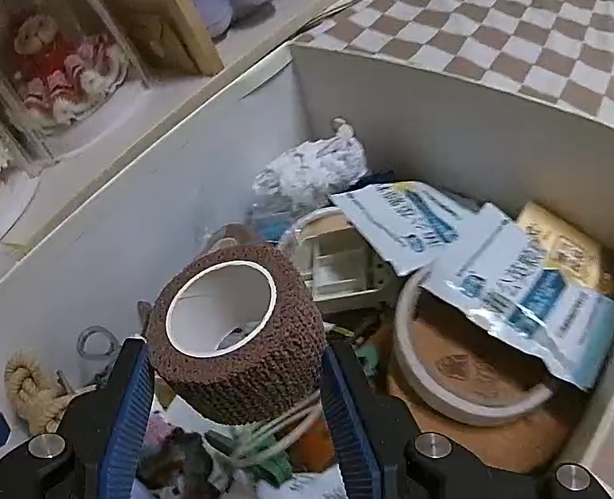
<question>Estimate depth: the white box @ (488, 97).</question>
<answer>Approximately 24.6 centimetres</answer>
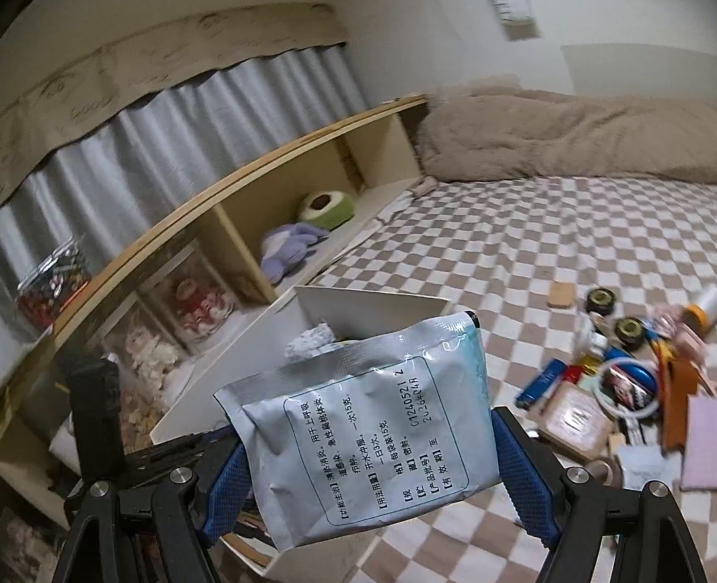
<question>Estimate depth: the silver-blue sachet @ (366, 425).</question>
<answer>Approximately 9.2 centimetres</answer>
